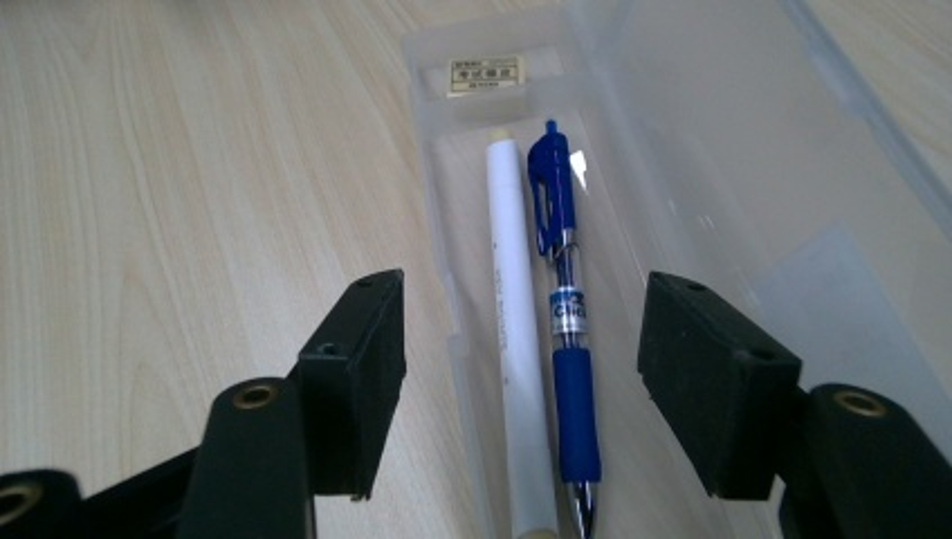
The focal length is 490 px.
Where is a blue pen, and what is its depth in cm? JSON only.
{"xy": [566, 326], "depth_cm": 15.5}
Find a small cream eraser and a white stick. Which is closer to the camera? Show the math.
Small cream eraser: pixel (486, 75), depth ≈ 20.4 cm
White stick: pixel (515, 337), depth ≈ 15.6 cm
Comparison: 15.6 < 20.4
Closer to the camera: white stick
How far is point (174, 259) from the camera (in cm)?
19.3
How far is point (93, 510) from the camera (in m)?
0.057
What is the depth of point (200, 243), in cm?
19.5
